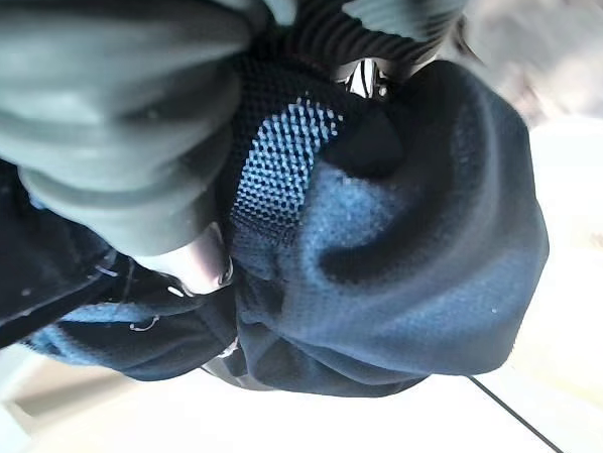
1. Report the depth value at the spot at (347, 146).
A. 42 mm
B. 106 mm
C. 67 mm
C
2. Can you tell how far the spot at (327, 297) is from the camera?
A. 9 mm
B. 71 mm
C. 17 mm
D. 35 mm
B
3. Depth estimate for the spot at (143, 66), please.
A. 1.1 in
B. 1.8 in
B
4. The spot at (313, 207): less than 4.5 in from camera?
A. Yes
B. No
A
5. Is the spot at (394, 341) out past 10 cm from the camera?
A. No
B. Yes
A
